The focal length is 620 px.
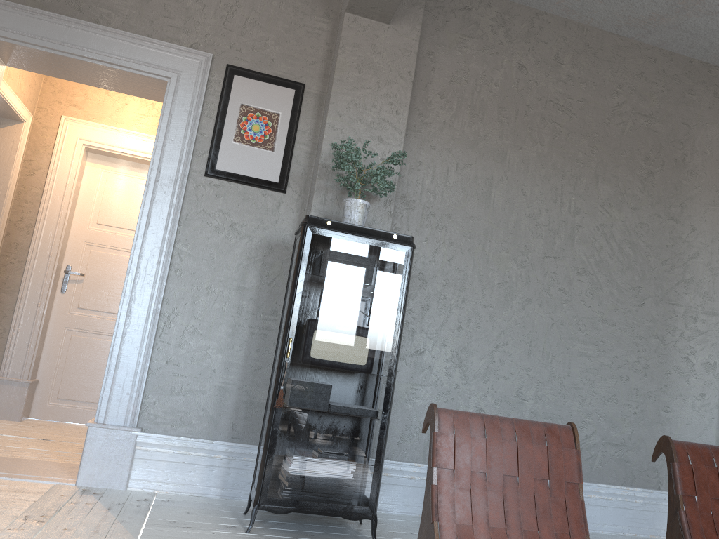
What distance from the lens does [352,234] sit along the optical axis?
3.01 meters

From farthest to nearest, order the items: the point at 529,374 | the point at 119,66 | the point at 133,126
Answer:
the point at 133,126 > the point at 529,374 > the point at 119,66

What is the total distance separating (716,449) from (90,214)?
188 inches

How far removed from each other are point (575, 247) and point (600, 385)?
901 millimetres

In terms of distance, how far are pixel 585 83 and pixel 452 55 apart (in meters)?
0.97

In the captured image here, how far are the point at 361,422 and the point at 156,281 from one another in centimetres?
135

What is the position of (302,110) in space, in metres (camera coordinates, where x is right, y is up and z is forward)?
(-0.50, 0.94, 3.66)

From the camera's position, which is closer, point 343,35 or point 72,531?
point 72,531

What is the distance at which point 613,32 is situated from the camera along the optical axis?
14.1ft

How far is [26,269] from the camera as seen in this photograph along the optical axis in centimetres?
480

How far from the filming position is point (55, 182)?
493cm

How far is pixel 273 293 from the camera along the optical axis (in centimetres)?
350

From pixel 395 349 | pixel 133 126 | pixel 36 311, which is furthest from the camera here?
pixel 133 126

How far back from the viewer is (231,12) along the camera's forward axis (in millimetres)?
3620

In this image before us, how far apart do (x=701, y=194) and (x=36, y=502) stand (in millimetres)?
4358

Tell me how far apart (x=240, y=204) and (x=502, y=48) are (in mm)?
1995

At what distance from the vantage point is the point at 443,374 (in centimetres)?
371

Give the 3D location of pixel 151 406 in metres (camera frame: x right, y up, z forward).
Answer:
(-1.24, -0.72, 3.27)

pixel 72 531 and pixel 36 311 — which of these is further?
pixel 36 311

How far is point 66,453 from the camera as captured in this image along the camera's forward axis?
3802mm

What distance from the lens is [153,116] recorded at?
5.19 metres

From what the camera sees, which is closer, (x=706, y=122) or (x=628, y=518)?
(x=628, y=518)

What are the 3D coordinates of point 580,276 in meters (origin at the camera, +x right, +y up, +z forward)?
(1.26, -0.04, 4.03)
